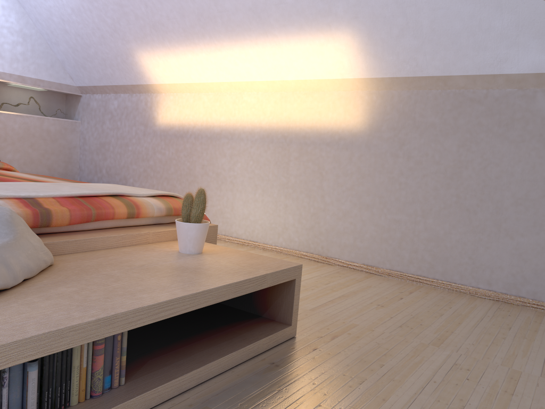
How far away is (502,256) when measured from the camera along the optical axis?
2.78 meters

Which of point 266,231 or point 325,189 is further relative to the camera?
point 266,231

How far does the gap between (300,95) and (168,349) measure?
240 centimetres

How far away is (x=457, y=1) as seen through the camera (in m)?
2.52

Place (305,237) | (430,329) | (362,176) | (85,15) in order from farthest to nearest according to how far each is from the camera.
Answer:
(85,15)
(305,237)
(362,176)
(430,329)

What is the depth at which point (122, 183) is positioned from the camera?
4.71m

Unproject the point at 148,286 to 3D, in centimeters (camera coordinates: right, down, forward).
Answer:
(-38, 25, 143)

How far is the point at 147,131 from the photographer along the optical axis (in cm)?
448

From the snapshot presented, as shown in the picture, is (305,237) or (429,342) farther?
(305,237)

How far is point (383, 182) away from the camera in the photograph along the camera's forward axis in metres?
3.18

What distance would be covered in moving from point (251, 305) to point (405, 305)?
95cm

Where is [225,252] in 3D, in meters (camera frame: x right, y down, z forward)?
(-0.20, 0.21, 2.03)

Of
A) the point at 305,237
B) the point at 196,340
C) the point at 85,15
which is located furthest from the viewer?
the point at 85,15

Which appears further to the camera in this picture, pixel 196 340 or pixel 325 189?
pixel 325 189

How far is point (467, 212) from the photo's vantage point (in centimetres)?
288

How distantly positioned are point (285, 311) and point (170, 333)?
473 millimetres

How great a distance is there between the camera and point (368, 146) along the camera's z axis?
3230mm

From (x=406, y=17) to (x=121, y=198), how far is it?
189 cm

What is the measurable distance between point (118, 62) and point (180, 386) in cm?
363

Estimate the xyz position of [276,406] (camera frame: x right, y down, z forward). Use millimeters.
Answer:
(12, 594, 1388)

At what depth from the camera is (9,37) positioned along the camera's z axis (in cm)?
436

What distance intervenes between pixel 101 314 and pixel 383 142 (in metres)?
2.42

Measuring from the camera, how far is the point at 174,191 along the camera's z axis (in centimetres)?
430
